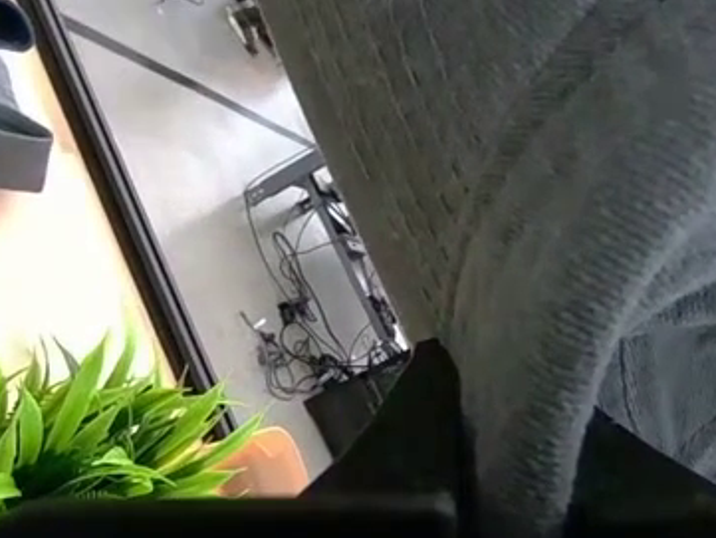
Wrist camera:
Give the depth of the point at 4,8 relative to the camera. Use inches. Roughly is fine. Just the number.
15

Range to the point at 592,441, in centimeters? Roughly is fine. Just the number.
7

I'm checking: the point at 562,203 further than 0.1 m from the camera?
nope

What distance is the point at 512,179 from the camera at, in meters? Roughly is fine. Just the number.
0.08

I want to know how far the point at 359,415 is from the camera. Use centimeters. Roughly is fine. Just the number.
242

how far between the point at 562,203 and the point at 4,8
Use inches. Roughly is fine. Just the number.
16

